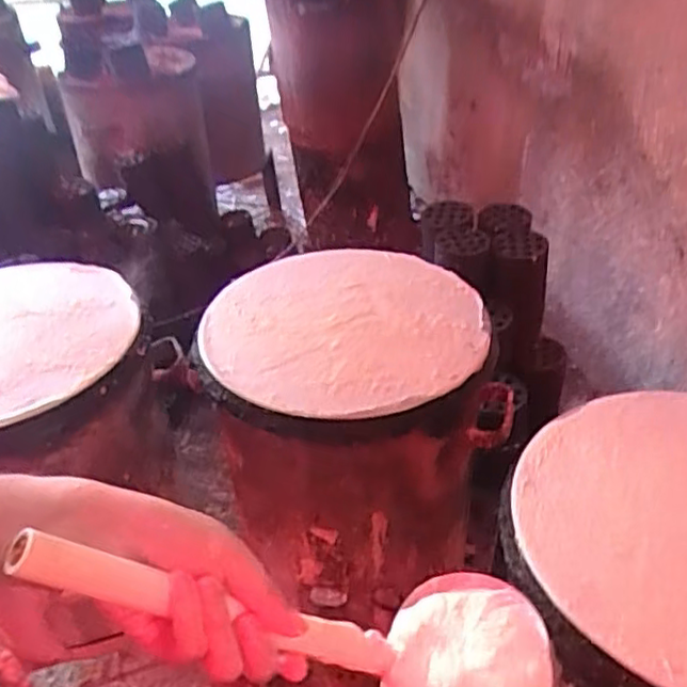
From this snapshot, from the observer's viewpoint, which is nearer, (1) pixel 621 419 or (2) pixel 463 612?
(2) pixel 463 612

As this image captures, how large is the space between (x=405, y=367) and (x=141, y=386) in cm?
36.3

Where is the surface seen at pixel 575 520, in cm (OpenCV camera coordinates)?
(22.9, 17.4, 71.2)

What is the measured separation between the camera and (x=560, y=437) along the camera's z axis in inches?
31.64

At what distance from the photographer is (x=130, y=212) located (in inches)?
73.85

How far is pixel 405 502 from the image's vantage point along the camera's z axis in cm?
92.7

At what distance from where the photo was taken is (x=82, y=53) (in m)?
1.927

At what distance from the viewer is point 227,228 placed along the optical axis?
233.4 centimetres

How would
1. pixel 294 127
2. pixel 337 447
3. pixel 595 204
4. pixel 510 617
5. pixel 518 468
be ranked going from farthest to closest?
pixel 294 127
pixel 595 204
pixel 337 447
pixel 518 468
pixel 510 617

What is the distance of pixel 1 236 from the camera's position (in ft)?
5.507

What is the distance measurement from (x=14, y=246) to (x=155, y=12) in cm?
89.3

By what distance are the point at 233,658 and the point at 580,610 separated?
1.246 feet

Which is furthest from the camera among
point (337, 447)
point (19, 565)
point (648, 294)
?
point (648, 294)

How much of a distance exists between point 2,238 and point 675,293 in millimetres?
1566

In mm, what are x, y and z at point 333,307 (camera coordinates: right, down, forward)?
(-14, -49, 983)

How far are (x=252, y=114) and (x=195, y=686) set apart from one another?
6.312ft

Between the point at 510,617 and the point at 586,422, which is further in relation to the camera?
the point at 586,422

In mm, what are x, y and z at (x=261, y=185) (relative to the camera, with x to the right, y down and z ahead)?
(-330, -640, 2912)

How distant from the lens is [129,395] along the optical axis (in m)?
0.959

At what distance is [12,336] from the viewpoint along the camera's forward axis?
982 millimetres

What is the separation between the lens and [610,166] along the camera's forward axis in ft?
5.780

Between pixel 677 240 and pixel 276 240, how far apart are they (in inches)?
47.33

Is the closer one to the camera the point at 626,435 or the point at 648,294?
the point at 626,435
